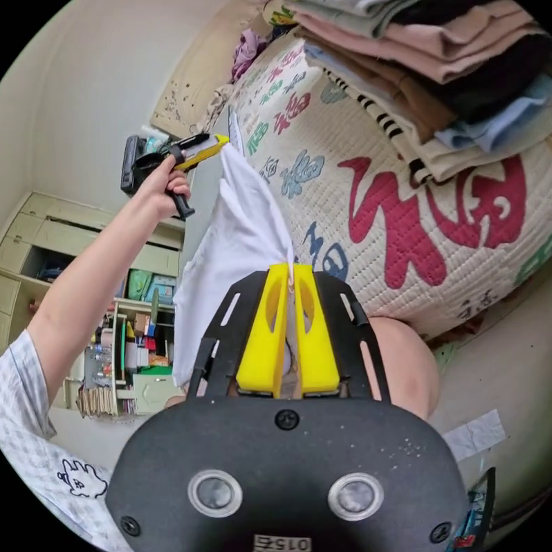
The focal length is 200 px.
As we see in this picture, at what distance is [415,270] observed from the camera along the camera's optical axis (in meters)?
0.165

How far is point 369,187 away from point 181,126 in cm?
255.7

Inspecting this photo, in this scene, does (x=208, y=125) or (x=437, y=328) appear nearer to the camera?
(x=437, y=328)

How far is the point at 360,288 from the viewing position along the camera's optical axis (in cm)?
20.2

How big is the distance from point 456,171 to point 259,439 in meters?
0.231

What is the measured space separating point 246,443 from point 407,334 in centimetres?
19.8

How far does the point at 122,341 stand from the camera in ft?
6.209

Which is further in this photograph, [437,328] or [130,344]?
[130,344]

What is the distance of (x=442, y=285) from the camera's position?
153 millimetres

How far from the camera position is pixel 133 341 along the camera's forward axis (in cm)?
221.2

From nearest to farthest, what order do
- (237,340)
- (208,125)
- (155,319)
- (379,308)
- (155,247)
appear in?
(237,340)
(379,308)
(208,125)
(155,319)
(155,247)

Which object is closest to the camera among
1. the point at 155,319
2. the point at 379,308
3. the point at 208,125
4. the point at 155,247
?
the point at 379,308

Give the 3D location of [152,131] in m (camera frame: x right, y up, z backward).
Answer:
(-1.496, 1.666, -1.695)

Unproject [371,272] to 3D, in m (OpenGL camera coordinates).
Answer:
(0.100, 0.003, -0.193)

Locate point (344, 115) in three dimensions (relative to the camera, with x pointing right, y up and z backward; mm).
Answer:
(107, 265, -248)

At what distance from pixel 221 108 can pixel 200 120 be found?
357 mm

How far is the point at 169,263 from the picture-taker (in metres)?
2.784

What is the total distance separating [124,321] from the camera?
2032 millimetres

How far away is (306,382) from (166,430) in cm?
4.7

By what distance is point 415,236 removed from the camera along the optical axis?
0.522ft

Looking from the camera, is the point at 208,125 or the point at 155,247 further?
the point at 155,247

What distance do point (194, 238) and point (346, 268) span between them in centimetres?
69.7

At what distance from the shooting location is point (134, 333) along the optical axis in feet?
7.191
